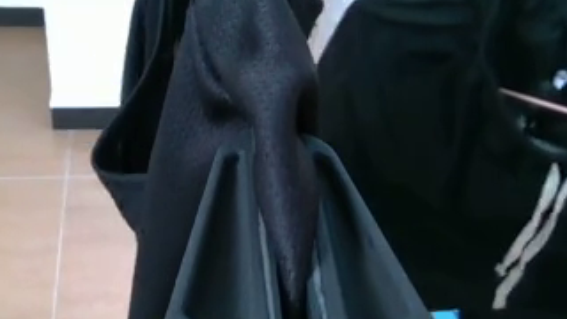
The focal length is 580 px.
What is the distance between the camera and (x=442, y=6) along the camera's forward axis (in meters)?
0.486

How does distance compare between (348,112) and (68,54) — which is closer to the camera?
(348,112)

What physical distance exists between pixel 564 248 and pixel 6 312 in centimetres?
110.0

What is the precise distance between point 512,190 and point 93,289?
1.037 m

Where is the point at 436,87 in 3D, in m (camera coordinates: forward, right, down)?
(0.510, 0.133, -0.062)

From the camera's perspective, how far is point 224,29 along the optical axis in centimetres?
13.1

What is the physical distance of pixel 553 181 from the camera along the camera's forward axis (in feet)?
1.559

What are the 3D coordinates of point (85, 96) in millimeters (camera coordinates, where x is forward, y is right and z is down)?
(1722, -608, -194)

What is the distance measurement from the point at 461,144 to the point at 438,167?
3.2cm

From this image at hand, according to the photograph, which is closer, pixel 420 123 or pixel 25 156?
pixel 420 123

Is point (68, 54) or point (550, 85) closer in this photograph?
point (550, 85)

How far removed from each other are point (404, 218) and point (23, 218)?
1144mm

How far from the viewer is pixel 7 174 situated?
5.044 feet

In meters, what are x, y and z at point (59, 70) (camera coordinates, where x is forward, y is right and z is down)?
(1.657, -0.667, -0.267)

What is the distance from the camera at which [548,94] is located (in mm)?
526

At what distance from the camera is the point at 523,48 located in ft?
1.687

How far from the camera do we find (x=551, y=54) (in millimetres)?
510

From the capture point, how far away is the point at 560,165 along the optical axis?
47.5cm

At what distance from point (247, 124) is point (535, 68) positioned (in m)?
0.462

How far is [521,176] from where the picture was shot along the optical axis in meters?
0.498

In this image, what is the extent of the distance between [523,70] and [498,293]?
0.676ft
